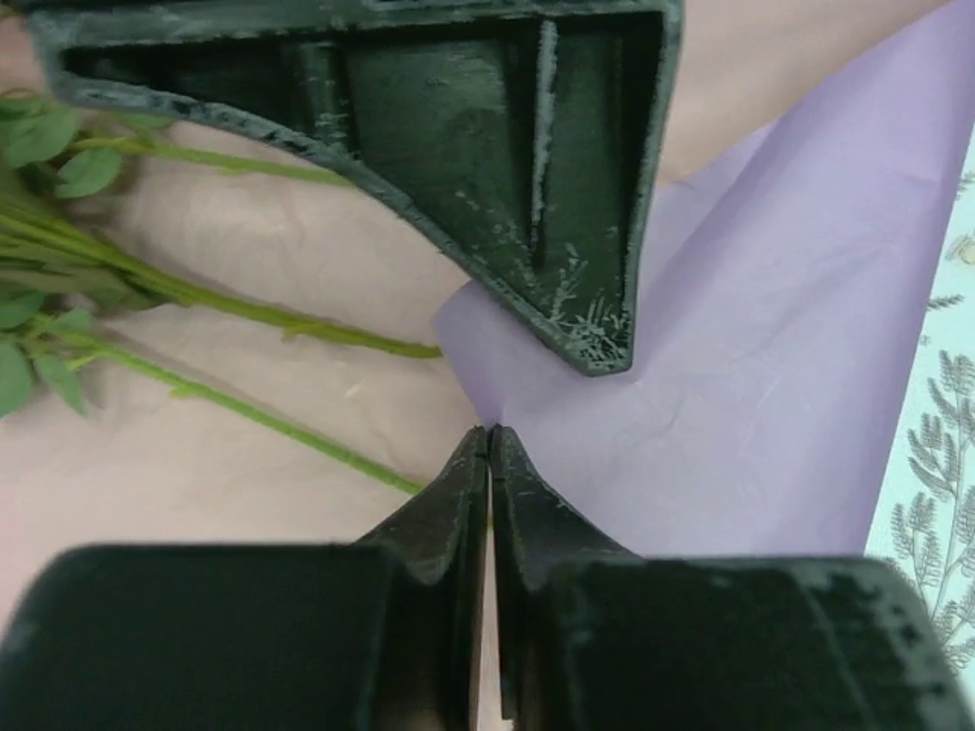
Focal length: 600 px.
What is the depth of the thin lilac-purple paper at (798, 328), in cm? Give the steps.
Physical size: about 12.5 cm
Endpoints: (705, 171), (883, 473)
Size in the image = sqrt((883 - 705)^2 + (473 - 171)^2) = 351 px
Depth = focal length * physical size / size in the image = 600 * 12.5 / 351 = 21.4 cm
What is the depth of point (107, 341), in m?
0.281
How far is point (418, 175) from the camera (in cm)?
11.2
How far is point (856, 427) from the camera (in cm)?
20.7
